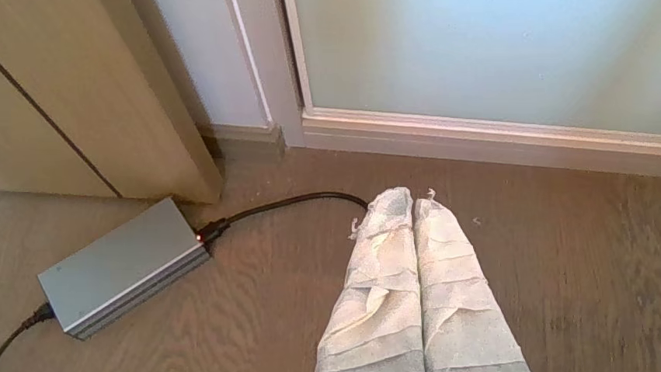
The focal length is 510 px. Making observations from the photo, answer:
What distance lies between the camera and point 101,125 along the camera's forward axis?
0.641 m

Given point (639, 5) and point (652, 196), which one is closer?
point (639, 5)

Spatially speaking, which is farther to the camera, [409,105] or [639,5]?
[409,105]

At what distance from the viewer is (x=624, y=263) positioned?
72.3 centimetres

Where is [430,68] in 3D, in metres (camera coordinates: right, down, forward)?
(0.137, -0.158, 0.694)

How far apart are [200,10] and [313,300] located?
407mm

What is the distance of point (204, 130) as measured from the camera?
818mm

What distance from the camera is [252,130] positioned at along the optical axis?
31.79 inches

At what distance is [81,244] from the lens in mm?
807

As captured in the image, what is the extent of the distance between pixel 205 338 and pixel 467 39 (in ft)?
1.763

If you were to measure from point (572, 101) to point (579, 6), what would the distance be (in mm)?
169

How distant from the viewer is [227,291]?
2.453 feet

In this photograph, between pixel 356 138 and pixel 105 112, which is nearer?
pixel 105 112

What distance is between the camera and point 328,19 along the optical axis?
0.645 m

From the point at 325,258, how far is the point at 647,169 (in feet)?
1.753

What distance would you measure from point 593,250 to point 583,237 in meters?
0.024

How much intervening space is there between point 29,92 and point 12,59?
52 mm

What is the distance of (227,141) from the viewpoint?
83.2 cm

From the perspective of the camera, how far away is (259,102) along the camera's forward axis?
2.473ft

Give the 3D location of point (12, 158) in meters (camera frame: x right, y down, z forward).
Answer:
(-0.447, -0.038, 0.741)

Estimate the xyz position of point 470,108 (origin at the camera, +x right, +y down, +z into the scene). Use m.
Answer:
(0.209, -0.115, 0.754)
